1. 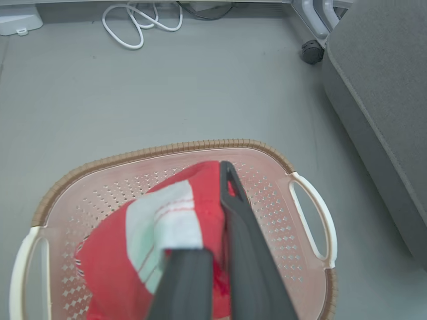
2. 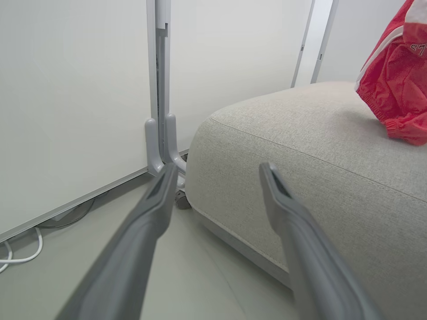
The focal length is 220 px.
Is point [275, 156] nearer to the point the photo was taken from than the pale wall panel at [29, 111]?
yes

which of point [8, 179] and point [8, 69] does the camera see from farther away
point [8, 179]

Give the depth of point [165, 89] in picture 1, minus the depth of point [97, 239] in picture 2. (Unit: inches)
-3.7 inches

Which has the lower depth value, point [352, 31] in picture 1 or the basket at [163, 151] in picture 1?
the basket at [163, 151] in picture 1

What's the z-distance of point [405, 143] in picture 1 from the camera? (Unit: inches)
12.8 inches

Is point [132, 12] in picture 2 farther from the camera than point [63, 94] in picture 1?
yes

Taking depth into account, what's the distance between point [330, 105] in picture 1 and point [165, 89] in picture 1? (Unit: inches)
16.5 inches

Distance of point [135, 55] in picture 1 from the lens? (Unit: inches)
19.7 inches

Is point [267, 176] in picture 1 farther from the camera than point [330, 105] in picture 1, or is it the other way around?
point [330, 105] in picture 1

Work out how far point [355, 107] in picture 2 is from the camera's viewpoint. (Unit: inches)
18.6 inches

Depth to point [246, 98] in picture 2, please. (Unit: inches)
42.0 inches

